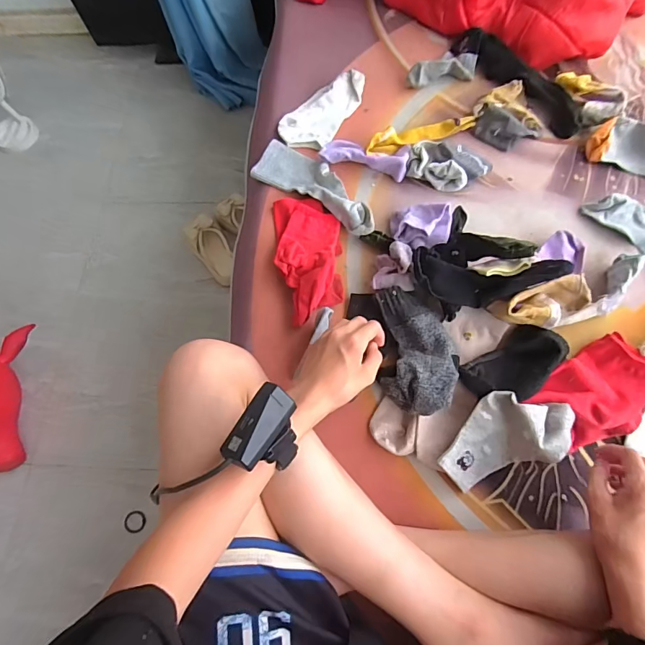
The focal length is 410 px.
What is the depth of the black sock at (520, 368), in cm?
51.3
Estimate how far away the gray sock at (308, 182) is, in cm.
62.9
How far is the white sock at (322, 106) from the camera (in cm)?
68.3
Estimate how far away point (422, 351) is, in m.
0.49
